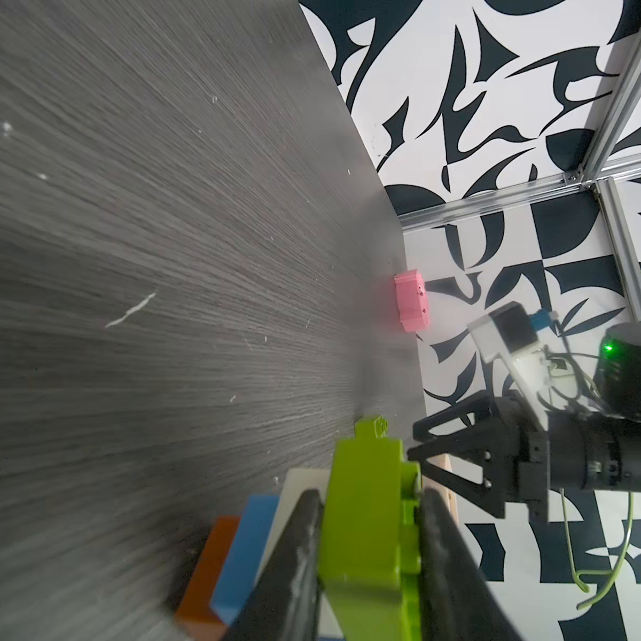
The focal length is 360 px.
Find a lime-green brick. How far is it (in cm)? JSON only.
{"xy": [369, 555], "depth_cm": 7.6}
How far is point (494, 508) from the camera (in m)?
0.27
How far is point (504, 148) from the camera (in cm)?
68.7
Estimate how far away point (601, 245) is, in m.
0.76
